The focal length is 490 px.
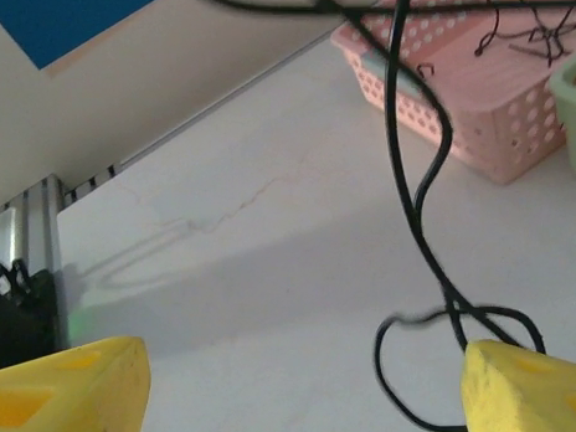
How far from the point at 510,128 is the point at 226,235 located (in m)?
0.254

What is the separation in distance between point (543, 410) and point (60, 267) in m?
0.535

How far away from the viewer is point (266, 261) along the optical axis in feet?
1.333

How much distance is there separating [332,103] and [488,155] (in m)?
0.223

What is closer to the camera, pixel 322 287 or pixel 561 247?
pixel 561 247

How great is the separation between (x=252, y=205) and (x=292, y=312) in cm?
13.4

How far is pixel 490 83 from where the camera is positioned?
43.5 cm

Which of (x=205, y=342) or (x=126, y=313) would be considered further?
(x=126, y=313)

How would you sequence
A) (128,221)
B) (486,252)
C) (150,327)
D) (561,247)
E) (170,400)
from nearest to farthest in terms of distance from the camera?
1. (561,247)
2. (486,252)
3. (170,400)
4. (150,327)
5. (128,221)

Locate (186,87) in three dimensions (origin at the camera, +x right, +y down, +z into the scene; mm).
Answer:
(-145, -185, 695)

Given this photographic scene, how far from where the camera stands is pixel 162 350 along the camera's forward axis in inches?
15.30

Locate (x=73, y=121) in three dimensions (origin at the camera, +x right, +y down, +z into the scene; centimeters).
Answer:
(-28.8, -12.8, 65.4)

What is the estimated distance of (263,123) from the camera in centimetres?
55.3

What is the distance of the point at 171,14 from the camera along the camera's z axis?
0.634 metres

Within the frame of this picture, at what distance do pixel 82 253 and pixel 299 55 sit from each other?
36.0 centimetres

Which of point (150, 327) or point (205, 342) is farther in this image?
point (150, 327)

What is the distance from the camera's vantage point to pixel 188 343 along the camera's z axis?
38.3 cm

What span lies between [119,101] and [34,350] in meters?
0.366

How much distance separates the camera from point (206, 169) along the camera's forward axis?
0.536m

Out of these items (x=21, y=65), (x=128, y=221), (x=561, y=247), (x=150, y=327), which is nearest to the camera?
(x=561, y=247)

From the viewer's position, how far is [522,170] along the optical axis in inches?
13.91

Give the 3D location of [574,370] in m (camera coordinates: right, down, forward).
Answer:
(0.045, 0.025, 0.077)

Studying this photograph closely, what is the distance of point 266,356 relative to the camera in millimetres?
346
